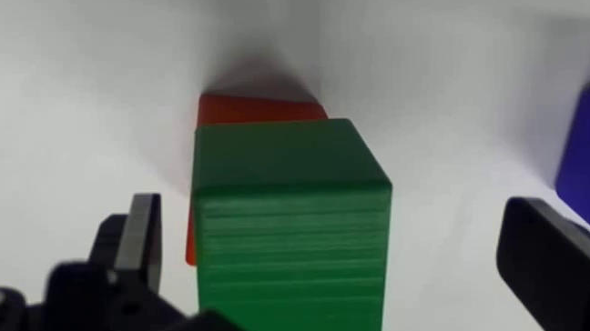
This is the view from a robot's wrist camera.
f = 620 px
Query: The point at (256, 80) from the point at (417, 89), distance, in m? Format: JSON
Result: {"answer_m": 0.065}
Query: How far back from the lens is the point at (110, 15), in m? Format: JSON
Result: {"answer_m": 0.228}
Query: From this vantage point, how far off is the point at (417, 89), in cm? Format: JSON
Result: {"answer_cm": 25.8}
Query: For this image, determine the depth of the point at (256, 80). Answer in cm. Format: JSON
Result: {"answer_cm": 24.7}
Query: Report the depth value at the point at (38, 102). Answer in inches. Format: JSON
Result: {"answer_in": 9.4}
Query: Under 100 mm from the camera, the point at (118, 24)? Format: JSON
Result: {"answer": false}
